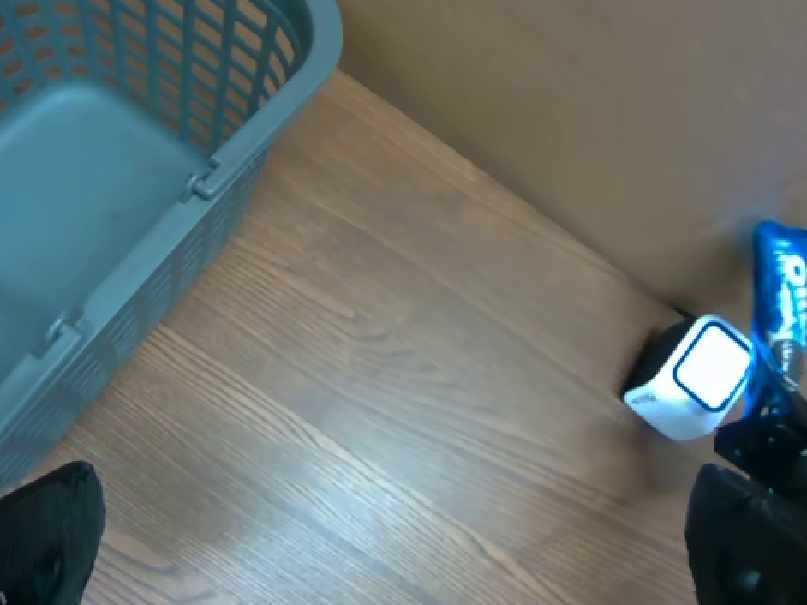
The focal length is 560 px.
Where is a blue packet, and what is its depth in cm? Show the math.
Location: (783, 244)
Opposite edges: (777, 375), (784, 224)
Size in pixels = sqrt((784 - 777)^2 + (375 - 224)^2) = 151 px
Real size: about 15.0 cm
Depth = focal length * real size / size in pixels = 560 * 15.0 / 151 = 55.6 cm
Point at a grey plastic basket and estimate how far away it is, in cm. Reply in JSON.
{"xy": [64, 117], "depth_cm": 54.7}
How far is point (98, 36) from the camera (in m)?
0.49
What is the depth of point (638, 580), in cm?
58.8
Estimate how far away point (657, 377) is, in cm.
60.5
